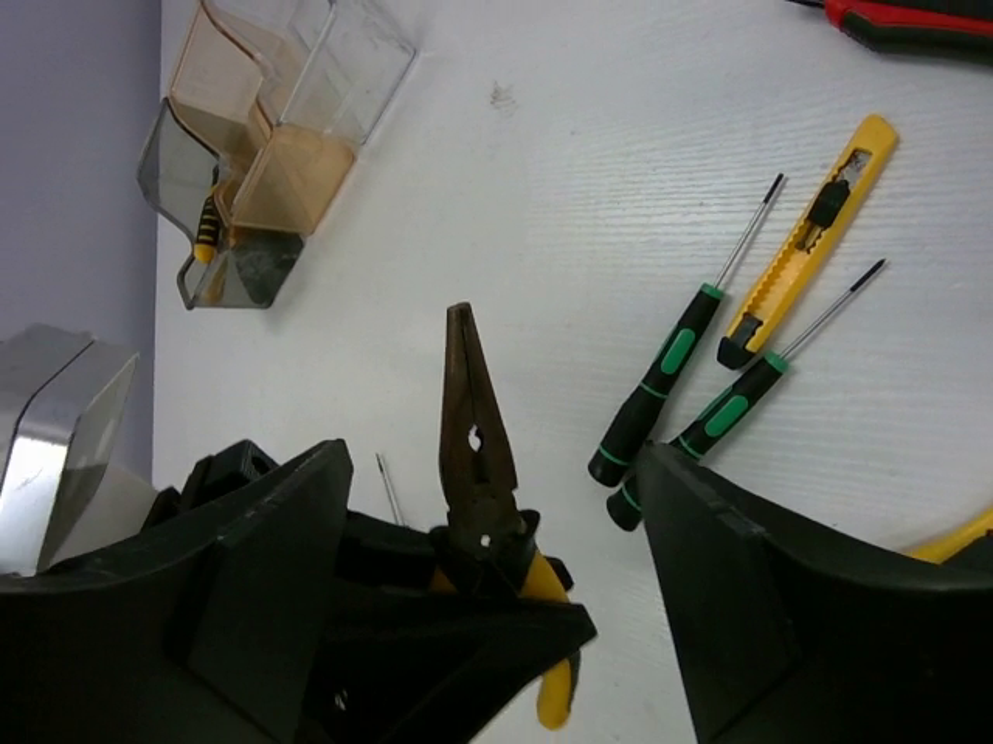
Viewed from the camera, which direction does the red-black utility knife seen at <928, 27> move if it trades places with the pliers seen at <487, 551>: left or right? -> left
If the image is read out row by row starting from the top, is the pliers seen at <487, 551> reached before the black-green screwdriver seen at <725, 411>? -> no
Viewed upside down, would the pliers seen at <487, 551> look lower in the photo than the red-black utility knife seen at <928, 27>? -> no
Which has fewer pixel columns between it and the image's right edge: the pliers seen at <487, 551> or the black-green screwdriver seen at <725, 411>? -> the black-green screwdriver
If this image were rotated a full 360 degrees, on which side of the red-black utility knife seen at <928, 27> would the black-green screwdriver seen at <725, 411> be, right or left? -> left
